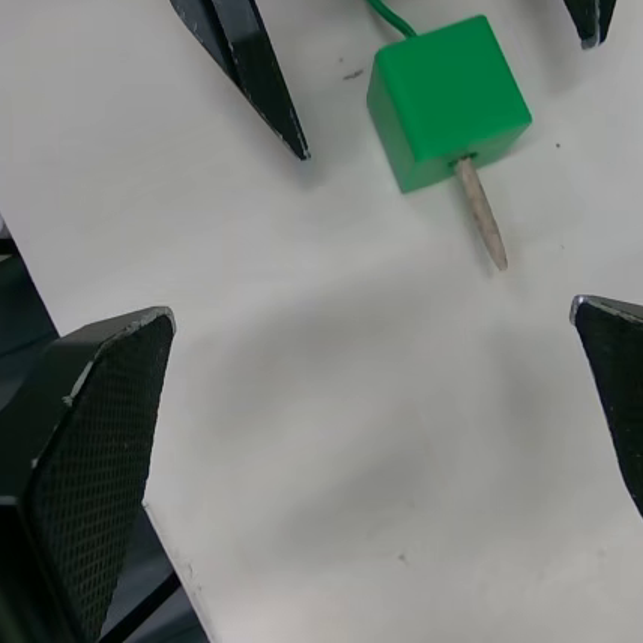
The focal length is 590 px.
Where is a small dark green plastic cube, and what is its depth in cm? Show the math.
Pixel: (446, 102)
Edges: (378, 128), (512, 75)
Apparent span = √((512 - 378)² + (128 - 75)²) = 144 px
Actual span ≈ 3.5 cm
Distance = focal length × actual span / apparent span = 590 × 3.5 / 144 = 14.3 cm
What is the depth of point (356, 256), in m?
0.16
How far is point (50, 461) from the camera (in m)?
0.06
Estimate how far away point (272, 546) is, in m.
0.14
